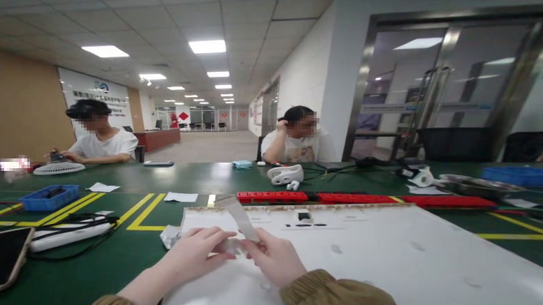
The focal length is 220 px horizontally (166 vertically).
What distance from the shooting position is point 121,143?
1426 mm

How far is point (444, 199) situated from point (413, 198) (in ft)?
0.261

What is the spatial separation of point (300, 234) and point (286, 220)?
66 mm

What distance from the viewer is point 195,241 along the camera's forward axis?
0.312 meters

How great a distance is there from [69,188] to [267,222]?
656 mm

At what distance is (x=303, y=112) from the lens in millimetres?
1425

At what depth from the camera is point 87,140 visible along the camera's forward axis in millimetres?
1457

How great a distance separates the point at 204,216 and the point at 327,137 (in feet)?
3.966

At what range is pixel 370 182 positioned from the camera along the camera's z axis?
3.701 ft

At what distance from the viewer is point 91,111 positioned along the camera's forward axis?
128.1 cm

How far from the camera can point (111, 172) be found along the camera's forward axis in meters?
1.304

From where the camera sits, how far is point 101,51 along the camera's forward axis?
12.719ft

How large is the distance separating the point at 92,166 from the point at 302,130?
125.7 cm

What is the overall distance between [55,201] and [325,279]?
2.401 ft

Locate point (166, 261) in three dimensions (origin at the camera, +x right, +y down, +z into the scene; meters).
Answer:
(-0.147, 0.207, 0.274)

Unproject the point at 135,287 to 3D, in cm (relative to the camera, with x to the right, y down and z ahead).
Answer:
(-17.0, 22.9, 23.0)

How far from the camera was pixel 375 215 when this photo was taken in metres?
0.625

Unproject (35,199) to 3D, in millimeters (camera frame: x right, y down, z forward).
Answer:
(-665, 171, 483)
